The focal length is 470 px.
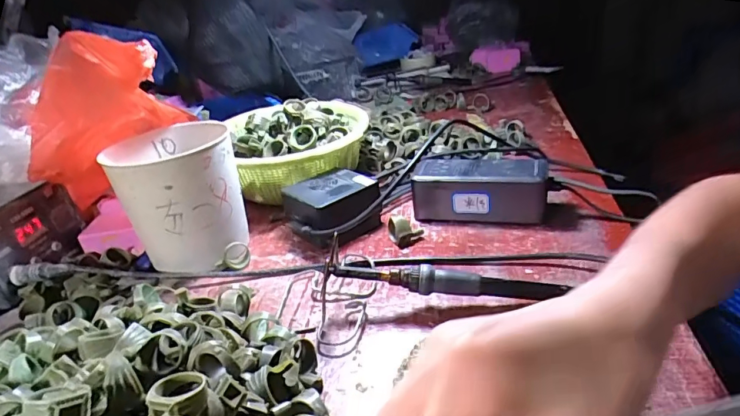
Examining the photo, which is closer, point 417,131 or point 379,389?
point 379,389

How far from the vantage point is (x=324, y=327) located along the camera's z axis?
35.6cm

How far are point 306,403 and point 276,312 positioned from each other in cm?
13.0

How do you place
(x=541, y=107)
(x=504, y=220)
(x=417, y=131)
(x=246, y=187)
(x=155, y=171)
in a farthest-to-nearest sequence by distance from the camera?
(x=541, y=107) → (x=417, y=131) → (x=246, y=187) → (x=504, y=220) → (x=155, y=171)

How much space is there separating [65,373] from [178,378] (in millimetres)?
69

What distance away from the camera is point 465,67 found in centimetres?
108.2

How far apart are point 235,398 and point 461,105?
26.69 inches

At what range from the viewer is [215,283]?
42.8 cm

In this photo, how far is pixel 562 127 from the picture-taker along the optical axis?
68.7cm

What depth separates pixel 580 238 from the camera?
423 mm

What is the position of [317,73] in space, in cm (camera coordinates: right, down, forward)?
(-10.0, -25.6, 89.1)

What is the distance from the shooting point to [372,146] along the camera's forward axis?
2.061 feet

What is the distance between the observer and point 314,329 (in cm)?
35.4

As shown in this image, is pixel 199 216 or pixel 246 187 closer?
pixel 199 216

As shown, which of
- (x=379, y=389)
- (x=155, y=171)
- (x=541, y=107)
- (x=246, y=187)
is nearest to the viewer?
(x=379, y=389)

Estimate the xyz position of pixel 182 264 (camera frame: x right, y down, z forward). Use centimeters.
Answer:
(-17.8, 5.3, 44.6)

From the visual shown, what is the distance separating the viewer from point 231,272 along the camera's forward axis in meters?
0.433

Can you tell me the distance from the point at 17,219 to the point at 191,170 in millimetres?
181

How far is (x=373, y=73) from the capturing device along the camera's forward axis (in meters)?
1.121

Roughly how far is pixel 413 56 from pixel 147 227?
822mm

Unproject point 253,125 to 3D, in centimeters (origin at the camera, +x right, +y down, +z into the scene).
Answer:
(-14.4, -10.2, 58.0)

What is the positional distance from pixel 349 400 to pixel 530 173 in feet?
0.878

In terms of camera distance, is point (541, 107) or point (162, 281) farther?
point (541, 107)
